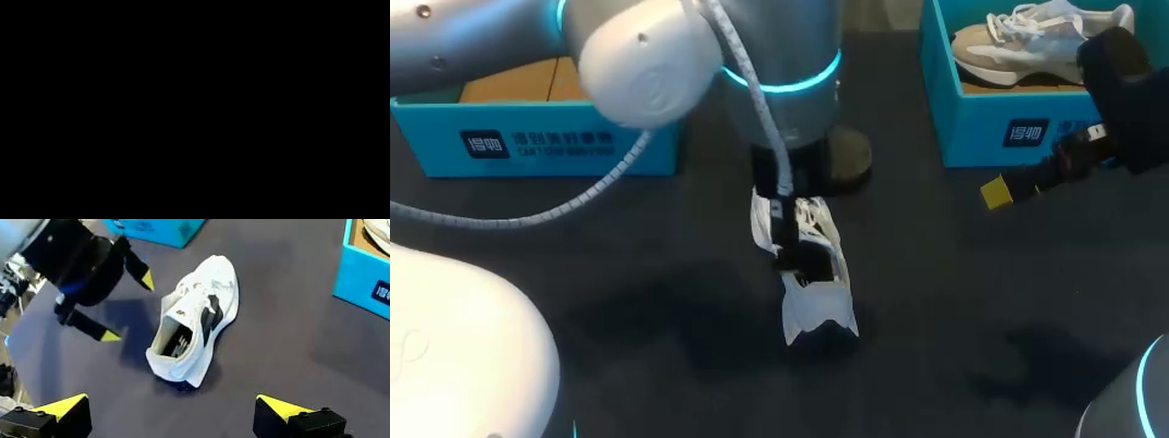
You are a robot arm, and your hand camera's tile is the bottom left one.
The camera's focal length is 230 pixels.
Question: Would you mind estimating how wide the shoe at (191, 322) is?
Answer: 129 mm

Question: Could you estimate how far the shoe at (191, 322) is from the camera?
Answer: 380 mm

